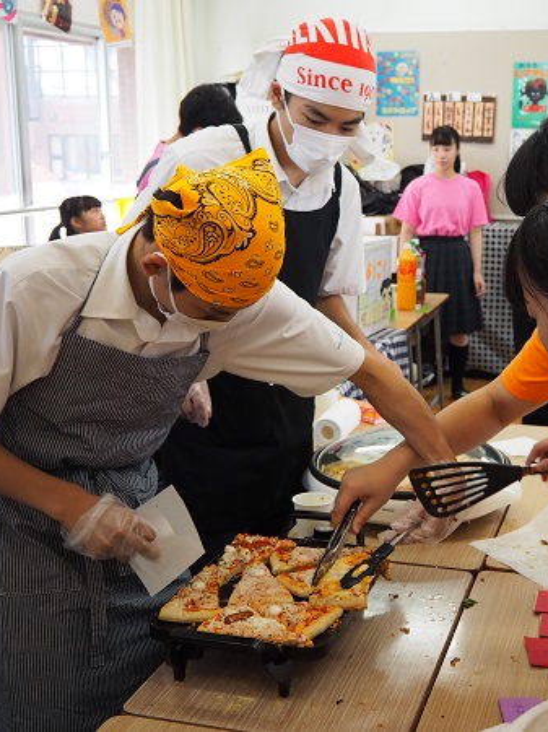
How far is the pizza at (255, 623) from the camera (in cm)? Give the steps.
Endpoints: (199, 625), (303, 625)
Real span ≈ 15.7 cm
Span in pixels = 303 − 199 = 104 px
Focal length ≈ 930 px
Distance = focal length × real span / span in pixels = 930 × 15.7 / 104 = 140.4 cm
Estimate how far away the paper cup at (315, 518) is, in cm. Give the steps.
Endpoints: (311, 491), (311, 536)
Real span ≈ 9.6 cm
Span in pixels = 536 − 491 = 45 px
Distance = focal length × real span / span in pixels = 930 × 9.6 / 45 = 198.4 cm
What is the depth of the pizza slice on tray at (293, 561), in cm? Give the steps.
Endpoints: (268, 563), (322, 554)
Real span ≈ 9.9 cm
Span in pixels = √((322 − 268)² + (563 − 554)²) = 55 px
Distance = focal length × real span / span in pixels = 930 × 9.9 / 55 = 167.4 cm
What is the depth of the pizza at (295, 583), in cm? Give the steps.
Endpoints: (276, 576), (313, 575)
Real span ≈ 6.4 cm
Span in pixels = √((313 − 276)² + (576 − 575)²) = 37 px
Distance = focal length × real span / span in pixels = 930 × 6.4 / 37 = 160.9 cm
